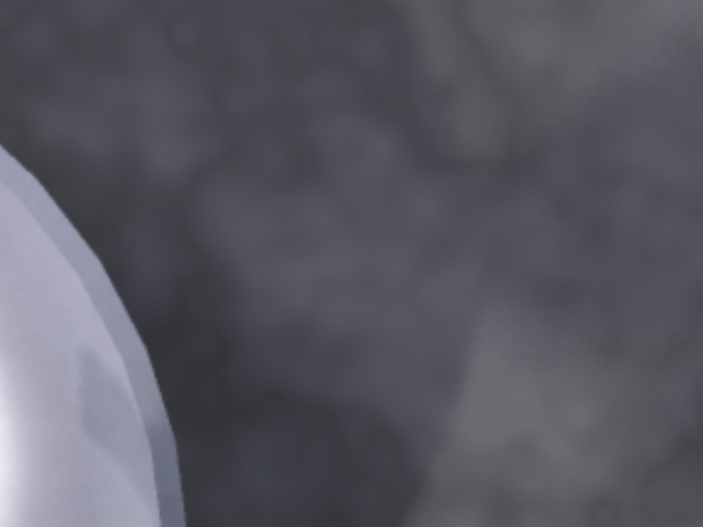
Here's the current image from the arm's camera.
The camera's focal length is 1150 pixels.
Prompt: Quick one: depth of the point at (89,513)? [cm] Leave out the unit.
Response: 15.5

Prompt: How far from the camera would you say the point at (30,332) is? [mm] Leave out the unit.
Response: 153

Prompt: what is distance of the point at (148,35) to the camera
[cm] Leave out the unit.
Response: 16.6

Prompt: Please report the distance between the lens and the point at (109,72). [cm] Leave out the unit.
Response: 16.5

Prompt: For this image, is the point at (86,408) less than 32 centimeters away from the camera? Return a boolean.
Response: True

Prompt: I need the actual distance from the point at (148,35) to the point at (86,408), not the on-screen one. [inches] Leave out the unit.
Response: 2.2

